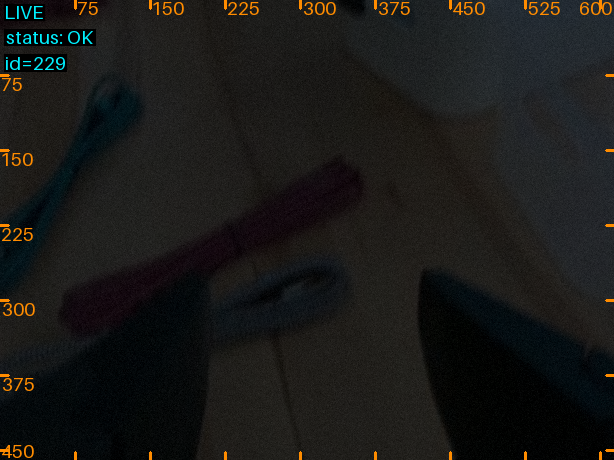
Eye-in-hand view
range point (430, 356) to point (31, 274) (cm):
24.6
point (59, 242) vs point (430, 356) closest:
point (430, 356)
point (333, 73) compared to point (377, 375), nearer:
point (377, 375)
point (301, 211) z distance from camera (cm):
31.4
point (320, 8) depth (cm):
48.9
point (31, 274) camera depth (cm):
29.6
